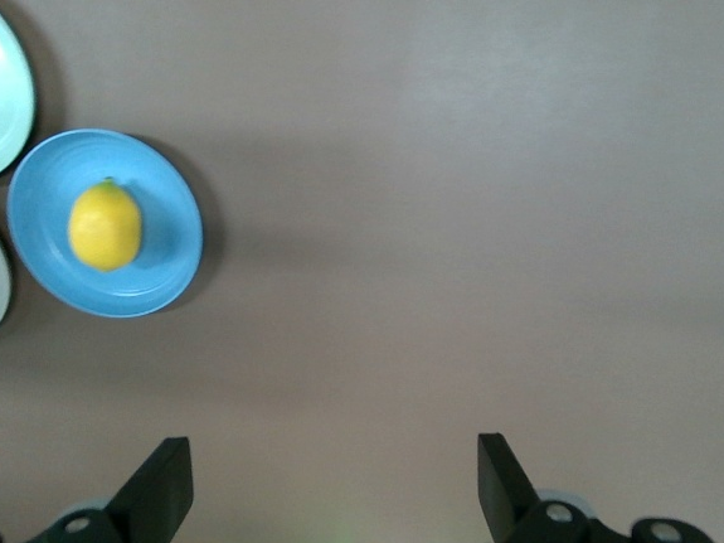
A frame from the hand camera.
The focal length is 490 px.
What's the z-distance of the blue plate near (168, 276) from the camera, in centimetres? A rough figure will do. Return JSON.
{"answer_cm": 52}
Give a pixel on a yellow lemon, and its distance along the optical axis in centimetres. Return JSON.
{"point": [103, 224], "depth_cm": 46}
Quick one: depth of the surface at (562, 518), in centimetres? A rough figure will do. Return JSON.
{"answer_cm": 10}
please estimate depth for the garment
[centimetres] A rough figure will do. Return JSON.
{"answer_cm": null}
